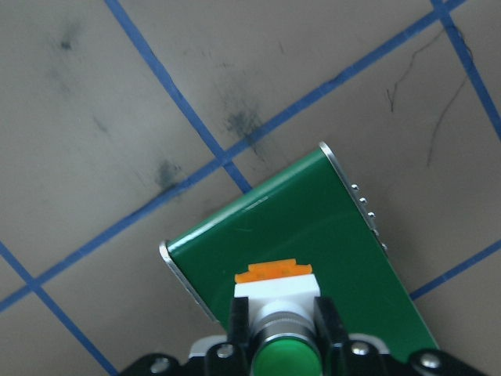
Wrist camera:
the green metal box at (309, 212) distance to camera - 0.294 m
